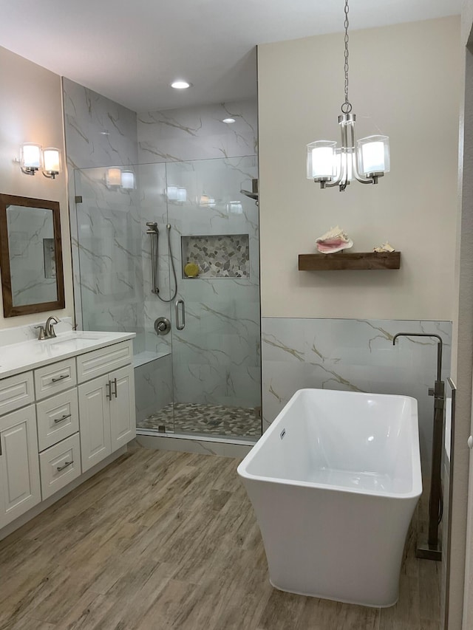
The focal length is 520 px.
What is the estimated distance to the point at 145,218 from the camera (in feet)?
14.0

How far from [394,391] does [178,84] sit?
2.86 meters

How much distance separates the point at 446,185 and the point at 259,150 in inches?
49.7

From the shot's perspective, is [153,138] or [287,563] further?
[153,138]

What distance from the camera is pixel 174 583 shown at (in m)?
2.40

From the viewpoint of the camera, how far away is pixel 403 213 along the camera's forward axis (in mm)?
3346

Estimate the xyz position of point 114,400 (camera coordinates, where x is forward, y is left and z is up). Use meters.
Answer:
(3.71, 0.87, -0.61)

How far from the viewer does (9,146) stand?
3441 millimetres

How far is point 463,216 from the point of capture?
4.96 feet

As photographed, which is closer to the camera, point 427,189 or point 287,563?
point 287,563

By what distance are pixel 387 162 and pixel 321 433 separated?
1.80m

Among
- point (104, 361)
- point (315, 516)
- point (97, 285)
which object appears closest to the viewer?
point (315, 516)

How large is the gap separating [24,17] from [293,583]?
3311 mm

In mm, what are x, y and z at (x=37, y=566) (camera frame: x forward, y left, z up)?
(2553, 983, -1240)

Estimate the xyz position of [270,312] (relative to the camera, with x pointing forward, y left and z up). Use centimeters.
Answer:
(371, -24, 2)

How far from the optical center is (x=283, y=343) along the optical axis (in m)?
3.69

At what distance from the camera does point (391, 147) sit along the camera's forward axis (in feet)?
10.9

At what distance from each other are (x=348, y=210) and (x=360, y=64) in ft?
3.03

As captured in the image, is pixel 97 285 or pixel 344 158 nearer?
pixel 344 158

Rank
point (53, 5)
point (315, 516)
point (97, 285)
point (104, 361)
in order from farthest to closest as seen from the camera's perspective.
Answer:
point (97, 285), point (104, 361), point (53, 5), point (315, 516)

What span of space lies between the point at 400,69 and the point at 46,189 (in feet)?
8.43

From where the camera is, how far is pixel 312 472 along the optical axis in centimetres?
320

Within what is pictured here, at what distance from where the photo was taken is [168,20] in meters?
3.02
